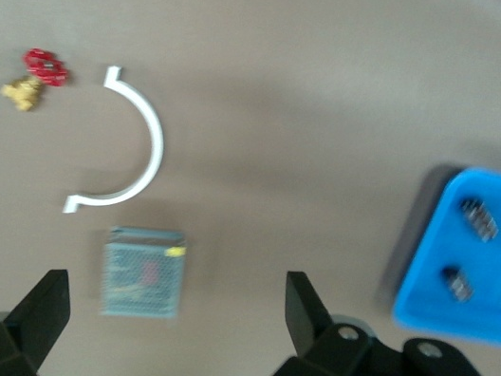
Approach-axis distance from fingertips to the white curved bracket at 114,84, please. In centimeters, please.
Close to 28.7 centimetres.
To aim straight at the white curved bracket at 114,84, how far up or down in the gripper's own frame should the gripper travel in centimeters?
Roughly 11.9 centimetres up.
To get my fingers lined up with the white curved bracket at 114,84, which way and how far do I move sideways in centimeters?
Just about 9.3 centimetres left.
